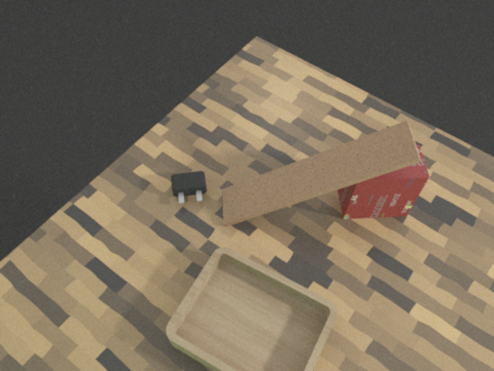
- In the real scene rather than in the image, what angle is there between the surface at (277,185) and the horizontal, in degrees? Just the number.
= 31
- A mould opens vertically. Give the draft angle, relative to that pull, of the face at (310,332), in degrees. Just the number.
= 90
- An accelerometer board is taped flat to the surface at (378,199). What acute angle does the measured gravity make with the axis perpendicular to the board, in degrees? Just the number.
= 90
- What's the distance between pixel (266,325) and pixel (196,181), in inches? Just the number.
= 7.5
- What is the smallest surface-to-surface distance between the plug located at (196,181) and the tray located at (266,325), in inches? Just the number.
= 2.9
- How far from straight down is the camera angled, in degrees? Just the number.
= 33
